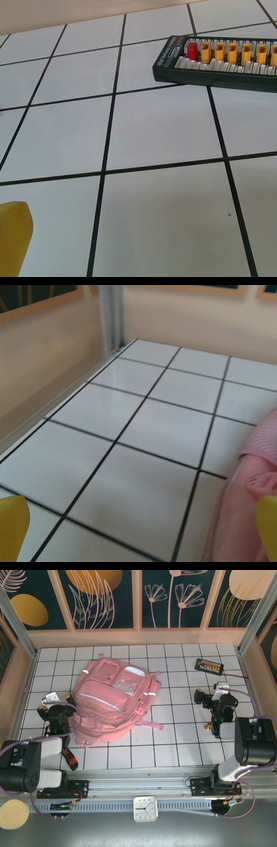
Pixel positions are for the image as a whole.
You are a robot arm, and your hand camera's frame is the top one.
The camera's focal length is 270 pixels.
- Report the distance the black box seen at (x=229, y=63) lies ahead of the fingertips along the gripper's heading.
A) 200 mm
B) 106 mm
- A
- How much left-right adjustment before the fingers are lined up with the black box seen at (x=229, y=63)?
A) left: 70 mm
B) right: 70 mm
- B
